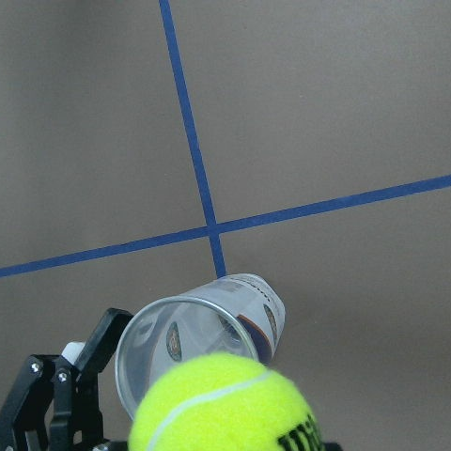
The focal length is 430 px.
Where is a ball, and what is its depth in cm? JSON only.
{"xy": [225, 405], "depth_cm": 12.9}
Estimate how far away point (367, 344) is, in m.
0.391
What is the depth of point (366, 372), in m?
0.391
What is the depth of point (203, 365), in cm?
14.6
